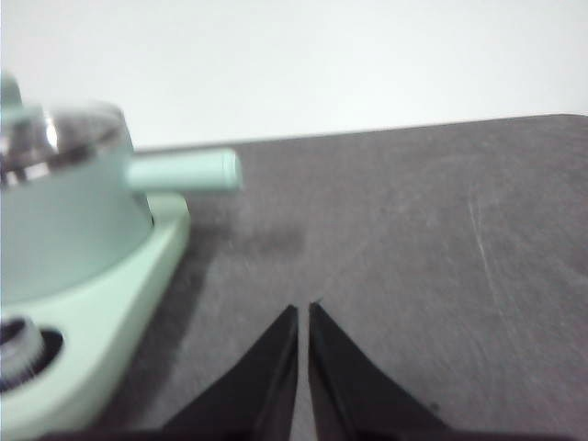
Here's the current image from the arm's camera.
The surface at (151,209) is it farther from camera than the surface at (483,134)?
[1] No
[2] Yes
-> 1
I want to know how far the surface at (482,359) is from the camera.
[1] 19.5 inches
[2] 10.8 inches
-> 2
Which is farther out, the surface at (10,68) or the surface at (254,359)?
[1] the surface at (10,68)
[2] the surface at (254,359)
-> 1
